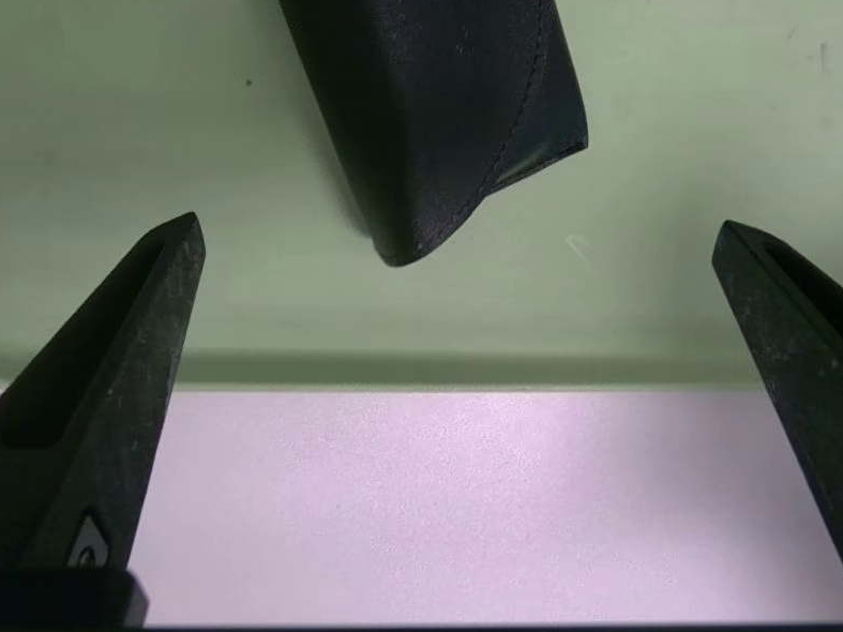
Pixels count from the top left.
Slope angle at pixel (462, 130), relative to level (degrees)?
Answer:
9
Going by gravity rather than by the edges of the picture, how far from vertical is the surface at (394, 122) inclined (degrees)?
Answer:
76
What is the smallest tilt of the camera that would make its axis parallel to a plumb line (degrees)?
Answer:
24
